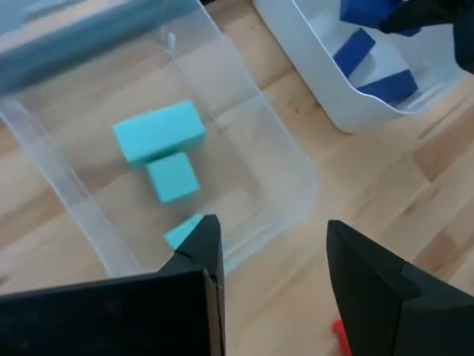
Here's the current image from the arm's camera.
In image coordinates, is the purple block located at [355, 49] located right or left of the teal block located at [164, 132]?

right

In terms of the image's left and right, which way does the teal cube located at [173, 236] go to reach the purple block located at [355, 49]?

right

In the robot's view, is the teal block located at [164, 132] narrower than 80mm? (yes/no)

yes

Looking at the picture, is the purple block located at [355, 49] down or up from the teal block located at [164, 132]? Just say which.

up

Tell me whether the teal cube located at [173, 236] needs to go down or up in the image to reach the purple block located at [355, 49].

up

